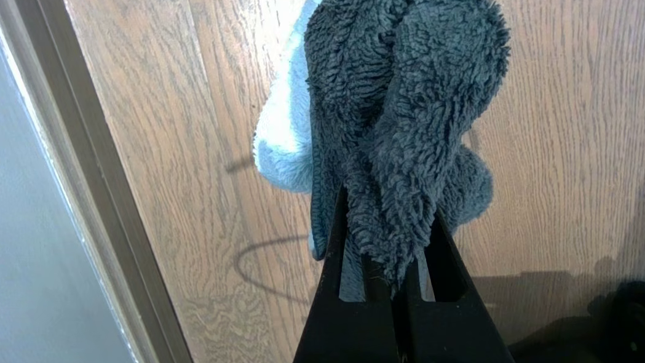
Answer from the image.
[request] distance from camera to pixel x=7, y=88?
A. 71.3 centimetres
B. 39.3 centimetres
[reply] B
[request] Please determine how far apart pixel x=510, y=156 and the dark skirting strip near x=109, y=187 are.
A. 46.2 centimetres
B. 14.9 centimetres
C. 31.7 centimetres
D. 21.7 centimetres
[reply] A
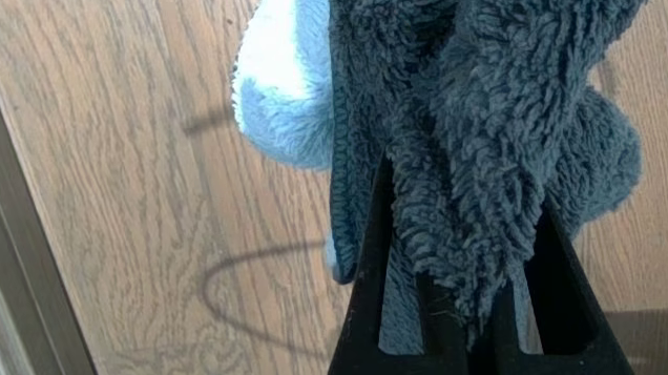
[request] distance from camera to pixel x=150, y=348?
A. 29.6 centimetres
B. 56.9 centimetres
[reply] B
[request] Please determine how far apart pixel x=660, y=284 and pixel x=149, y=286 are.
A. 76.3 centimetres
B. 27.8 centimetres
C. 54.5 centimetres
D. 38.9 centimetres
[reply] D
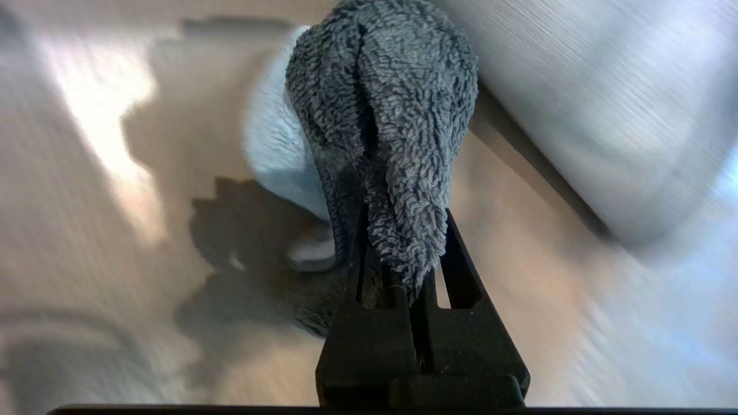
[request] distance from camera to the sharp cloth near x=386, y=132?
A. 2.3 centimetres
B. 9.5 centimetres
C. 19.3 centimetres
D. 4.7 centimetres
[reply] B
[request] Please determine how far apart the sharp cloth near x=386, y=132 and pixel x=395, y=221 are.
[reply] 2.3 centimetres
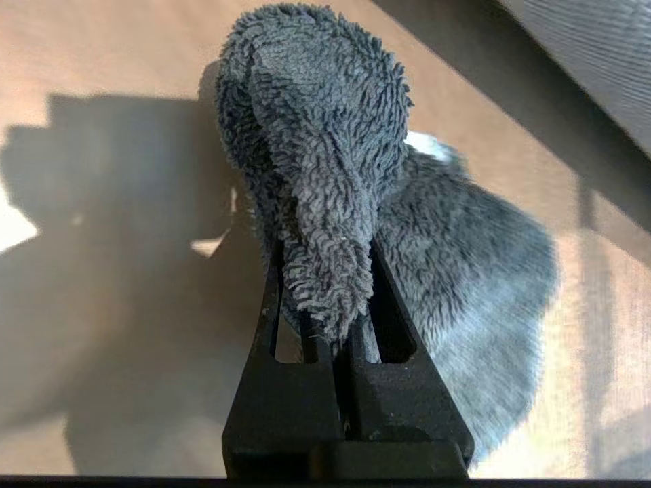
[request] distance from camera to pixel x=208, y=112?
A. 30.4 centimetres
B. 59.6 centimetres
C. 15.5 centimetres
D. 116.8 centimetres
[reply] C
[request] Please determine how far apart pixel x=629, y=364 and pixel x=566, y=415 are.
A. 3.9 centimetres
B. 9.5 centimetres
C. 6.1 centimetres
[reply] C
